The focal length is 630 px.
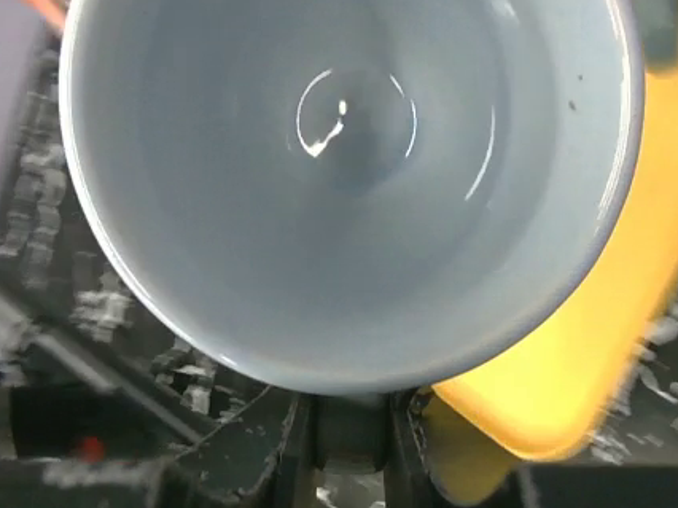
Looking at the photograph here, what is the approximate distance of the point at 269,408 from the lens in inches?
4.01

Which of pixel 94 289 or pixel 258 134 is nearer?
pixel 258 134

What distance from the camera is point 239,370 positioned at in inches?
3.85

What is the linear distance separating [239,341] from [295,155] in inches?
1.50

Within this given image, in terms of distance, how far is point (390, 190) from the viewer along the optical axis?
0.377ft

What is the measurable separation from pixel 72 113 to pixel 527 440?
0.998 feet

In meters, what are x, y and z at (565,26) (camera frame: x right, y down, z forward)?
(0.034, -0.034, 0.094)

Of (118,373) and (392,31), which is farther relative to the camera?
(118,373)

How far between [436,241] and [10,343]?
644mm

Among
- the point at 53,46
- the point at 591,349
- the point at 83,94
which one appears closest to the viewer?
the point at 83,94

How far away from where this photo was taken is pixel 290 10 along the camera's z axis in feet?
0.351

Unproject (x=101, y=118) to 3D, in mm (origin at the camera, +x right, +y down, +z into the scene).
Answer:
(-36, -20, 95)

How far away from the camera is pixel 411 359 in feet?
0.312

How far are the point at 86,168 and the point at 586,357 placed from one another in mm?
291

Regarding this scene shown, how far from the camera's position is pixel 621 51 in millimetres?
89

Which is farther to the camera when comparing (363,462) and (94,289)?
(94,289)

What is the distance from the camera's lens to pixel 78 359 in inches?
22.45

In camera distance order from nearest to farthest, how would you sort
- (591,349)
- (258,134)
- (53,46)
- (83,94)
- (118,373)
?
(83,94) → (258,134) → (591,349) → (118,373) → (53,46)

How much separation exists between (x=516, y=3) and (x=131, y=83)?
6.1 cm

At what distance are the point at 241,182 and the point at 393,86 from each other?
3.3 cm

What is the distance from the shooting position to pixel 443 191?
0.363 ft

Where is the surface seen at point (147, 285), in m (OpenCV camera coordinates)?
(-0.029, 0.005, 0.096)

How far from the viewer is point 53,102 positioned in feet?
2.147
